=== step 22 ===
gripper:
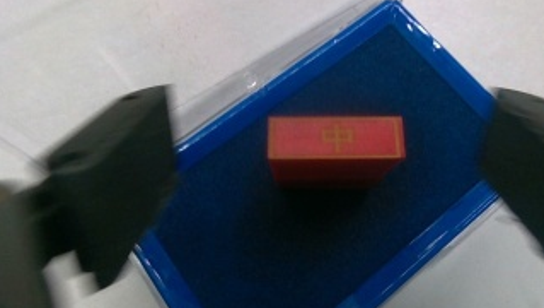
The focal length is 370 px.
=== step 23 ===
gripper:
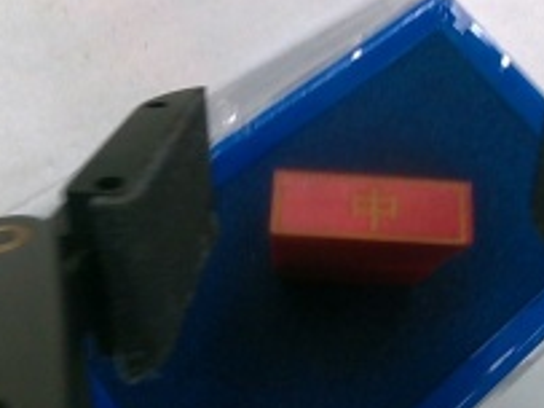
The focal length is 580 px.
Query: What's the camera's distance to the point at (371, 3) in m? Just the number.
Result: 0.169
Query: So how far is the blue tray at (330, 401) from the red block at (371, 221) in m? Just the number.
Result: 0.052
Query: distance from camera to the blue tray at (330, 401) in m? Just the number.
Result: 0.124
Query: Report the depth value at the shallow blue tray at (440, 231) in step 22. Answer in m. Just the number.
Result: 0.119
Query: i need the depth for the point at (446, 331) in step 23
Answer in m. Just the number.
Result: 0.127
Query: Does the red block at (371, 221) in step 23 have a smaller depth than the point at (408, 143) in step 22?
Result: yes
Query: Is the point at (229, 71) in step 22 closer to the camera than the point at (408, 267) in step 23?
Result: no
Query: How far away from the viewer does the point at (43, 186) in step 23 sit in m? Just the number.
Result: 0.156
